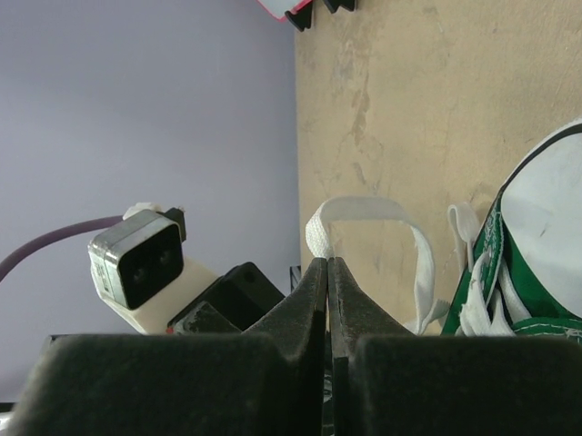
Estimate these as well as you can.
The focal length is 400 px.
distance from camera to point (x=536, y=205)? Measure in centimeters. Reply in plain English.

Looks like 12.7 centimeters.

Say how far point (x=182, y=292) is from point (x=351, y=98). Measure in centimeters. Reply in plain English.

About 26.3 centimeters, straight-line.

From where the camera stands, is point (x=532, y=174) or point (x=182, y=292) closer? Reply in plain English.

Point (x=532, y=174), I think.

